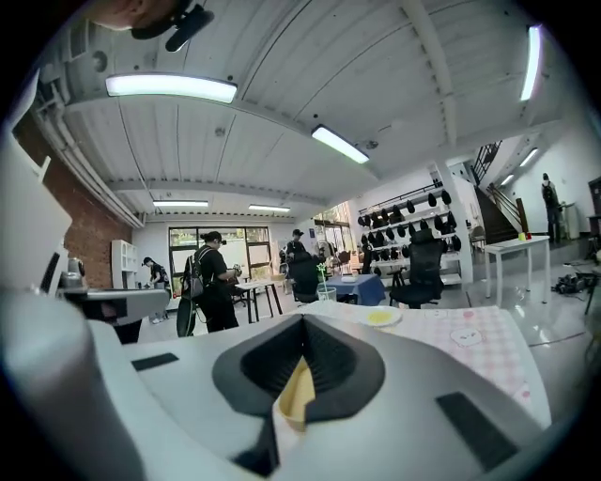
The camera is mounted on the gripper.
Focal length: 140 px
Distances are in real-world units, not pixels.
Query: How much distance lies between the spot at pixel [269, 162] and the spot at pixel [377, 290], point to point? Answer in a sentence.
Result: The direct distance between the spot at pixel [269, 162] and the spot at pixel [377, 290] works out to 2.9 meters.
Query: How much distance lies between the spot at pixel [194, 135] and the spot at pixel [209, 133], point to point? Answer in a sentence.
Result: The direct distance between the spot at pixel [194, 135] and the spot at pixel [209, 133] works out to 0.2 meters.
Query: How much distance lies between the spot at pixel [223, 155] and the spot at pixel [367, 244], point to point? Answer in a sentence.
Result: The direct distance between the spot at pixel [223, 155] and the spot at pixel [367, 244] works out to 3.3 meters.
Query: The spot at pixel [194, 135] further away than the spot at pixel [307, 200]? Reply YES or NO.
Result: NO.
